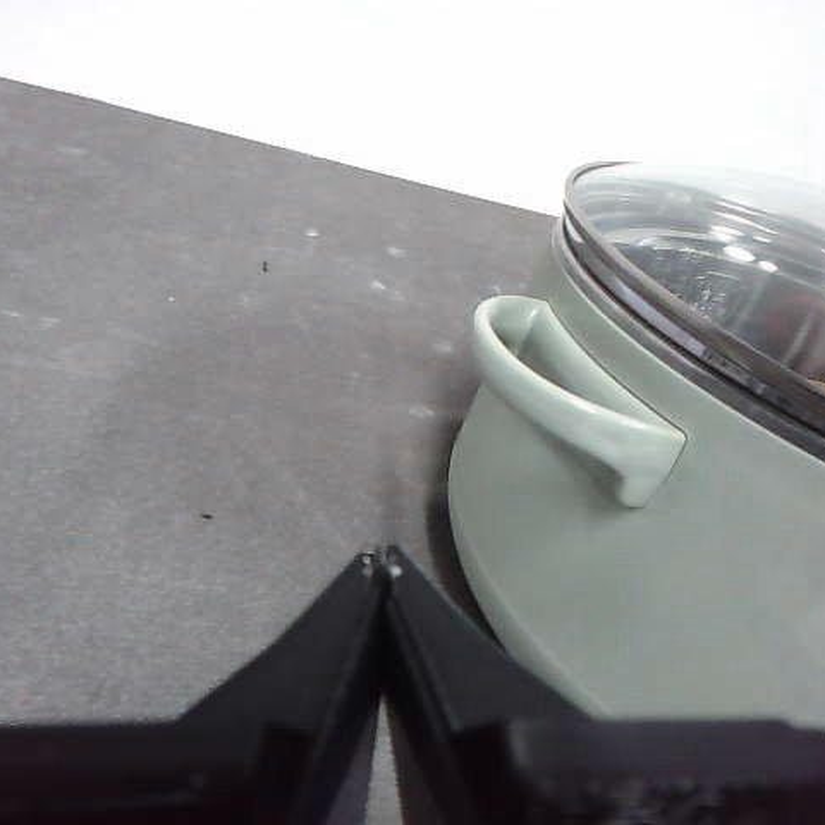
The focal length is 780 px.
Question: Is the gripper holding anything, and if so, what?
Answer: No, it isn't holding anything.

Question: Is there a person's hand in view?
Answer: No, there isn't.

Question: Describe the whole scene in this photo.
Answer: A pale green, rounded appliance or pot with a side handle and a clear lid sits on a grey surface at the right. The closed black fingers of a gripper reach in from the bottom edge. The background beyond the surface is bright white.

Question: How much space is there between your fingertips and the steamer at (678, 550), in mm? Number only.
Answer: 102

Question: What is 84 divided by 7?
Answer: 12

